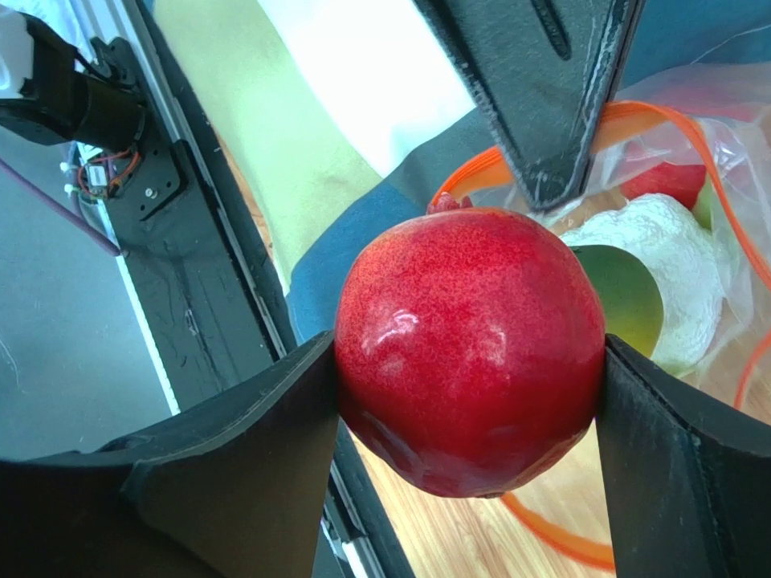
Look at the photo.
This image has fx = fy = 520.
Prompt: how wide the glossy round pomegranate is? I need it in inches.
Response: approx. 2.5 inches

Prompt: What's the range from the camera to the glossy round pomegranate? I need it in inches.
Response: approx. 4.3 inches

